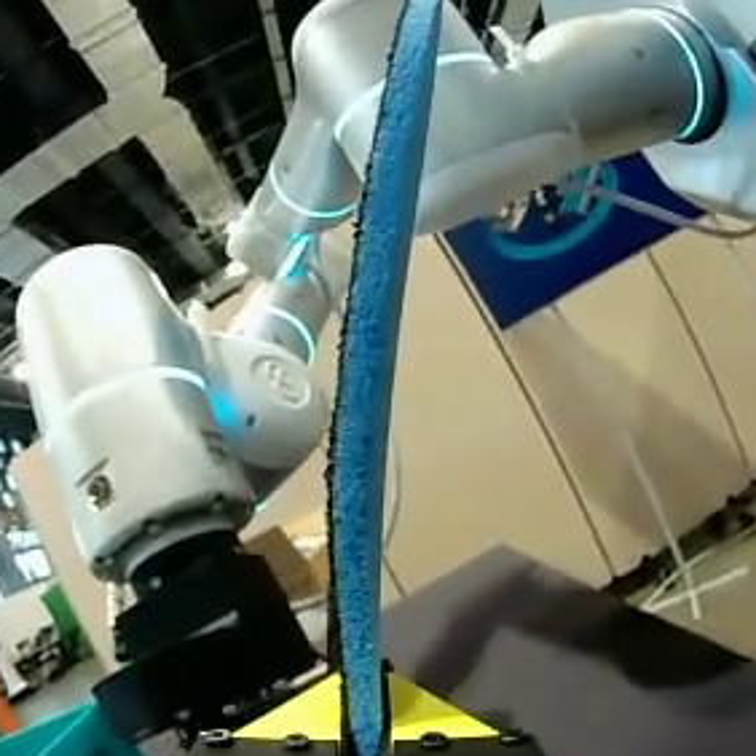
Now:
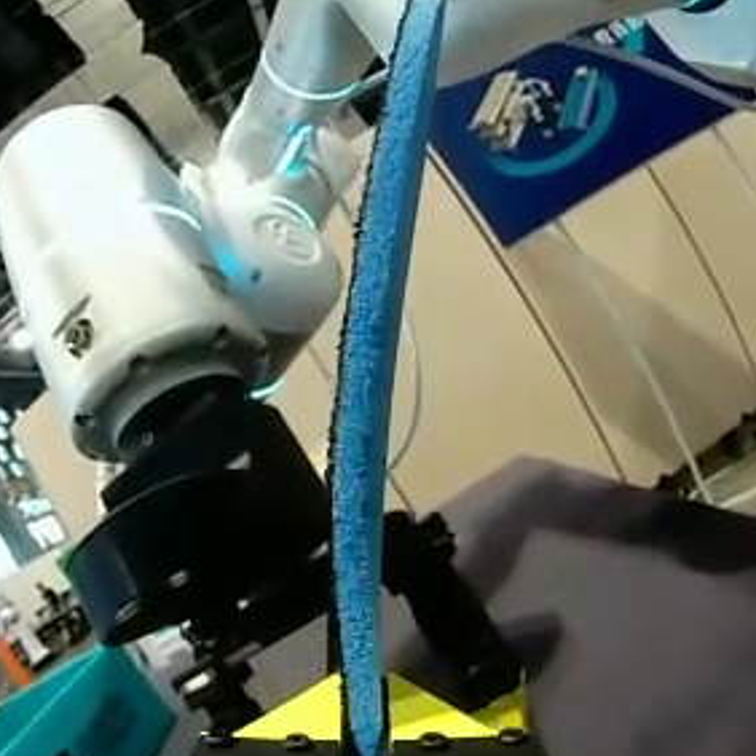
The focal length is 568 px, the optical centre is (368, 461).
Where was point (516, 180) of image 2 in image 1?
[516, 263]
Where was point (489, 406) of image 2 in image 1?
[477, 482]
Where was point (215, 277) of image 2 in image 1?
[214, 440]
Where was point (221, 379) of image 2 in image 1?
[217, 535]
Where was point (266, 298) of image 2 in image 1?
[259, 442]
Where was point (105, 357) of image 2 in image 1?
[122, 517]
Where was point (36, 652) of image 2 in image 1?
[14, 684]
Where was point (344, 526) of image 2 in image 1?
moved
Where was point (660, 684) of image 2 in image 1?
out of view
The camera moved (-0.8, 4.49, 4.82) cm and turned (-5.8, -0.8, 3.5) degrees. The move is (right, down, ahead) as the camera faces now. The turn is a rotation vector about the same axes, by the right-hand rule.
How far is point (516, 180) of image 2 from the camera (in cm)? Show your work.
Same point in image 1: (516, 263)
Lens distortion: too large to triangulate
Depth: about 166.0 cm
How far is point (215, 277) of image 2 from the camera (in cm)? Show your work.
Same point in image 1: (214, 440)
Lens distortion: too large to triangulate
Depth: about 22.7 cm
